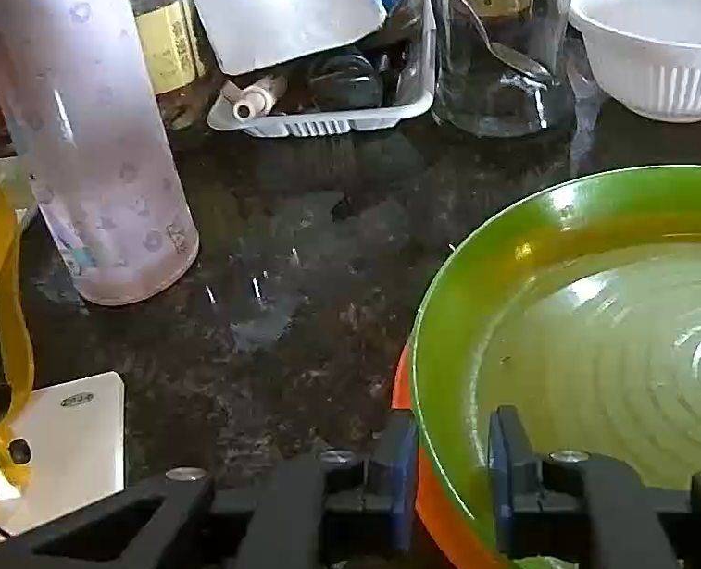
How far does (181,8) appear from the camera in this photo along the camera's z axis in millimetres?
367

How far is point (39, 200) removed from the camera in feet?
0.891

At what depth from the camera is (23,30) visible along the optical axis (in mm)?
219

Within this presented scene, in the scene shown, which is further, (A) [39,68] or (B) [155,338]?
(B) [155,338]

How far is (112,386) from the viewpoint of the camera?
0.849 feet

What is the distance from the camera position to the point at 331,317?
0.899 feet

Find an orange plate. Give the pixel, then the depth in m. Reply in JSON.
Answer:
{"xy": [446, 513], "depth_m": 0.151}

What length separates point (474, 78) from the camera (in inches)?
13.89

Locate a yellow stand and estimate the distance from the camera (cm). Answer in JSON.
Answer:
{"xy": [3, 294], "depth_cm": 17.1}

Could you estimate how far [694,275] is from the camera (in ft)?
0.667

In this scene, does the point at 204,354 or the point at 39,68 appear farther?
the point at 204,354

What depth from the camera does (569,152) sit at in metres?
0.342

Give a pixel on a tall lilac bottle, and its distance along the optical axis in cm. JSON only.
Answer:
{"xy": [85, 106], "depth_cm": 24.5}

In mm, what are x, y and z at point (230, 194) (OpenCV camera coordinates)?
(-63, -46, 354)

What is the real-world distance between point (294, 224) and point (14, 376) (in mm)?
181

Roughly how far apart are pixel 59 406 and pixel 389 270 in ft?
0.485

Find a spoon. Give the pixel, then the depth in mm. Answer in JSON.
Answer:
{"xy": [502, 51], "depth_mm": 347}

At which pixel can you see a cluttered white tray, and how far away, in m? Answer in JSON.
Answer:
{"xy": [303, 125], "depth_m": 0.373}

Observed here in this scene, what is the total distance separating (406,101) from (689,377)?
23.6 cm

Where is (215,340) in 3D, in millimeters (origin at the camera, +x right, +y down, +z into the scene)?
(-55, 22, 275)

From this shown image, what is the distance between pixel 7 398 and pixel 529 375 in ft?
0.459

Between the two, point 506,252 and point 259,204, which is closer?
point 506,252
